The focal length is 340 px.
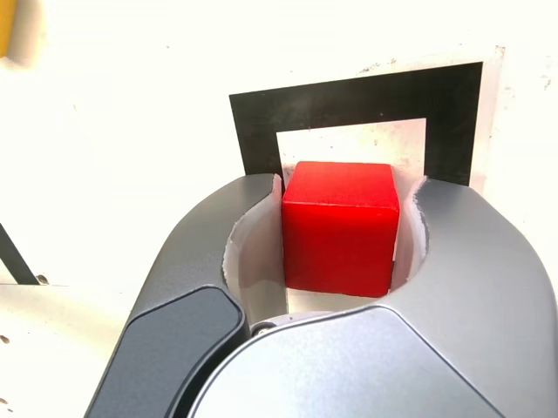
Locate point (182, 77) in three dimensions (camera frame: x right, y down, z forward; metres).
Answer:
(-0.040, -0.057, 0.146)

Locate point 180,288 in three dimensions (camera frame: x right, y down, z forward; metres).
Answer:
(-0.021, 0.017, 0.075)

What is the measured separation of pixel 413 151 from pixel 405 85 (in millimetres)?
27

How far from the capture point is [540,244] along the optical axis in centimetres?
14.9

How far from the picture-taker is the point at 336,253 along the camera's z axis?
4.69 inches

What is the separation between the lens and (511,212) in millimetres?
145

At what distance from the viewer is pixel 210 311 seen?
0.069 metres

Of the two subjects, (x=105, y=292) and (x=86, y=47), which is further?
(x=105, y=292)

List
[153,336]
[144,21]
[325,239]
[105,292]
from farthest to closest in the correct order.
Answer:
[105,292], [144,21], [325,239], [153,336]

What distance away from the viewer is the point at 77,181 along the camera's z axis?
0.186 meters

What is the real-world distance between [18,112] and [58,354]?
0.209 metres

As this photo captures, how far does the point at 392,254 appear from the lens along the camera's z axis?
113mm

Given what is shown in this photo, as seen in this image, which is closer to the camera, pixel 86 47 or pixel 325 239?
pixel 325 239

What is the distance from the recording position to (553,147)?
5.10 inches

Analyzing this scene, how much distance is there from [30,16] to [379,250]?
17.5 cm

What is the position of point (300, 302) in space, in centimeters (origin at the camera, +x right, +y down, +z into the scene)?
(1.3, 5.0, 18.3)

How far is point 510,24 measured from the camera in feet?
0.376

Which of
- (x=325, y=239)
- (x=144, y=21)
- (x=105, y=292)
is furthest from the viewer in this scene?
(x=105, y=292)

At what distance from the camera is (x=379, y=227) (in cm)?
11.1

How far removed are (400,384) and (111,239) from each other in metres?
0.192

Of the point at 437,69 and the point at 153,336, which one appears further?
the point at 437,69

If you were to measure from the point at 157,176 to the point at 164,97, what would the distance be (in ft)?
0.135

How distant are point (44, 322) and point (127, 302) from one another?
9.0 cm
